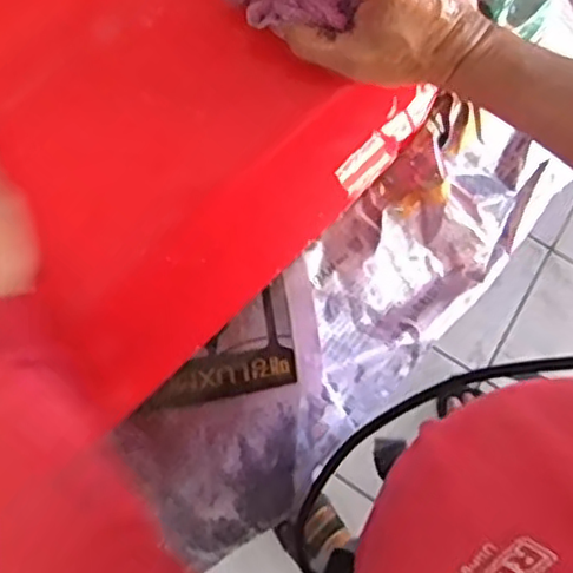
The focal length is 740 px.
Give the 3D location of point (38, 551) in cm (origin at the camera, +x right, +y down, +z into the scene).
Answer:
(-12.0, 12.4, 37.4)

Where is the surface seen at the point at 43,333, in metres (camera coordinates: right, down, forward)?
(-0.139, 0.025, 0.425)

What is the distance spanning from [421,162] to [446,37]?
0.10 meters

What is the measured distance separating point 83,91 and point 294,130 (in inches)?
5.83

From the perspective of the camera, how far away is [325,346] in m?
0.56

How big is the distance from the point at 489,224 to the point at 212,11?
27.1 cm

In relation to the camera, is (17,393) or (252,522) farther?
(252,522)

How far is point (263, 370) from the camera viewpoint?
20.83 inches

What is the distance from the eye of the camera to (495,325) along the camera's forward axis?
1477 millimetres

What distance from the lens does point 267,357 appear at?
1.736 feet

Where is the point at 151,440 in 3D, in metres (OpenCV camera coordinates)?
(-0.093, 0.101, 0.523)

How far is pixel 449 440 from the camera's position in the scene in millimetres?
449

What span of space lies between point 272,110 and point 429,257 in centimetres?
17.7

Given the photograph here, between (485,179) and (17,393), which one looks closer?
(17,393)

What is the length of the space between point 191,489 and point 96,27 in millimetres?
327

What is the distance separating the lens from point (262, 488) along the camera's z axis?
57.4 cm

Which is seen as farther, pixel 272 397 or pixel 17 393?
pixel 272 397

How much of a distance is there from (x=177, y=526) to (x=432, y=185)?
0.30 meters

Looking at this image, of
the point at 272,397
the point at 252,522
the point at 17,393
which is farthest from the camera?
the point at 252,522

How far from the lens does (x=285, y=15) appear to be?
45.3 cm

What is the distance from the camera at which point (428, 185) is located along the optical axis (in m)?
0.54

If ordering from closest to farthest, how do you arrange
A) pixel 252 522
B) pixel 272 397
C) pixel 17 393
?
pixel 17 393
pixel 272 397
pixel 252 522

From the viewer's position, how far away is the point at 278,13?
1.485ft
